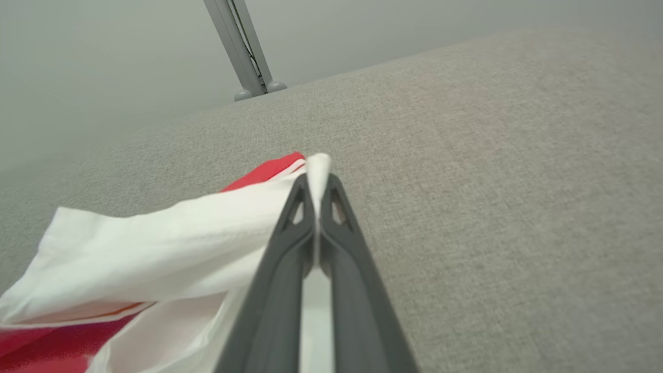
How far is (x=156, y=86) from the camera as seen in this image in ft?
1.955

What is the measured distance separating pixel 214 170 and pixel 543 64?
28.3cm

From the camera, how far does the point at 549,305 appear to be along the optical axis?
0.135m

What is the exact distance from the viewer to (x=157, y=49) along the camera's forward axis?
551 millimetres

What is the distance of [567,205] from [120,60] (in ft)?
2.251

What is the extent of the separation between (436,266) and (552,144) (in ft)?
0.374

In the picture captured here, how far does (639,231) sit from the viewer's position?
0.148 metres

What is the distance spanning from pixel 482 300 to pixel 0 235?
37.4 centimetres

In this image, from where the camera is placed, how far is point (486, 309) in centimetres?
13.9

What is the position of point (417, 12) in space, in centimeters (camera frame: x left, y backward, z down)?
(-15.3, -54.9, -31.1)

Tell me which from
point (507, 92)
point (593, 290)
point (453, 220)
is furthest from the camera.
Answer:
point (507, 92)

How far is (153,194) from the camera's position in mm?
240

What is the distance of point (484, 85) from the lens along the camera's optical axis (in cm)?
25.3

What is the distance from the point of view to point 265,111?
30.9cm

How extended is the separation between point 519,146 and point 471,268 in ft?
0.308

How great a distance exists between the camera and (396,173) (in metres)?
0.202

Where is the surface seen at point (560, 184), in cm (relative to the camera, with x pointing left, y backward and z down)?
(-12.4, -17.3, -0.1)

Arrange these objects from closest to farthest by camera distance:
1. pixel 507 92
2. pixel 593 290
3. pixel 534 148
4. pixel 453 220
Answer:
pixel 593 290 < pixel 453 220 < pixel 534 148 < pixel 507 92

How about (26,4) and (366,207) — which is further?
(26,4)

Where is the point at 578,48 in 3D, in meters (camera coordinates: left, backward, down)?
(-0.213, -0.267, -0.119)

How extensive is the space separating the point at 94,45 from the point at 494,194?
67.6 cm

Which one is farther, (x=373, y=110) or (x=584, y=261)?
(x=373, y=110)

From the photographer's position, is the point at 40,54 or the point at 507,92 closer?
the point at 507,92
